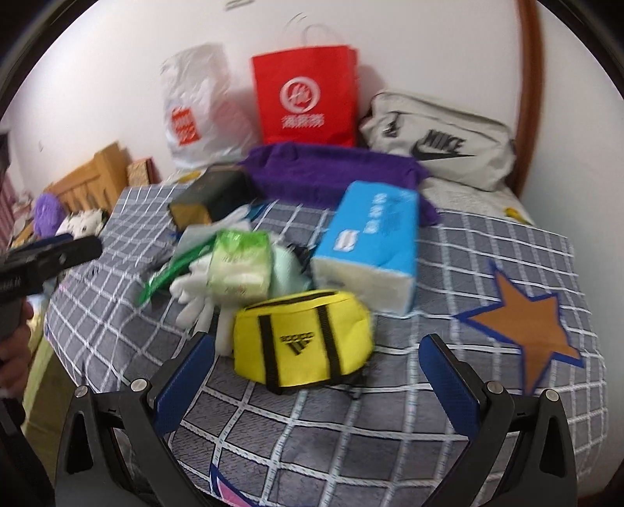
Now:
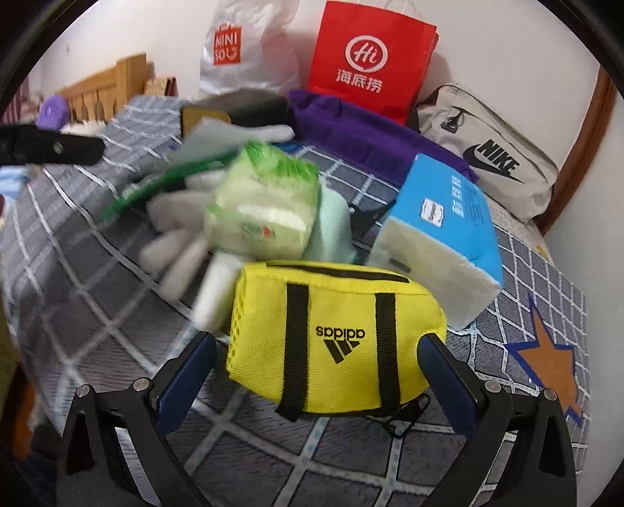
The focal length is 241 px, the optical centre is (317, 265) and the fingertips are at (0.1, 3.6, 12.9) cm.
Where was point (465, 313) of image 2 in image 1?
[399, 302]
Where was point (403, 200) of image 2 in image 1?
[327, 237]
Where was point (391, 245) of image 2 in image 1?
[323, 272]
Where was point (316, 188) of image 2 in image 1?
[268, 249]
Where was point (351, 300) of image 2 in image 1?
[299, 316]
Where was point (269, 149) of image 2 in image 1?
[233, 233]
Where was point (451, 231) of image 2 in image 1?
[361, 249]
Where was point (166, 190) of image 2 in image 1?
[179, 274]
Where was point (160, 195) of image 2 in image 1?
[176, 279]
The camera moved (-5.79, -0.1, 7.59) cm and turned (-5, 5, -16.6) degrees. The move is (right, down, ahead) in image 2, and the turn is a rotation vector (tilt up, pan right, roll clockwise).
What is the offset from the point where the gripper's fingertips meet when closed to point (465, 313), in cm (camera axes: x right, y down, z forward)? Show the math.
Same point in image 1: (399, 302)
Lens distortion: too large to triangulate
Depth ~ 14.3 cm
Right of the camera ~ 10.4 cm
Down from the camera ~ 3.4 cm
From the fingertips = (right, down, depth) - fingertips = (10.4, 3.4, 14.3) - (0.1, 3.6, 12.9) = (10.3, -0.2, 1.4) cm
Is that point where the fingertips would close? no
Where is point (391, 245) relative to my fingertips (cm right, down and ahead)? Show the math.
Same point in image 1: (323, 272)
Lens distortion: small
Without the rotation = (323, 272) rotated by (5, -5, 16.6) degrees = (303, 250)
Shift in x = 303 - 391 = -88 px
Pixels from centre = 303 - 317 = -14 px
Depth = (focal length * move right - pixels from centre * move ahead) / shift = (241 * (-5.79) - (-14) * 7.59) / (-88) = (-1395.39 - (-106.26)) / (-88) = -1289.13 / (-88) = 14.6 cm
Right of the camera ~ 4.7 cm
Down from the camera ~ -1.3 cm
From the fingertips = (right, down, depth) - fingertips = (4.7, -1.3, 14.6) - (0.1, 3.6, 12.9) = (4.6, -4.9, 1.7) cm
Is that point where the fingertips would close? no
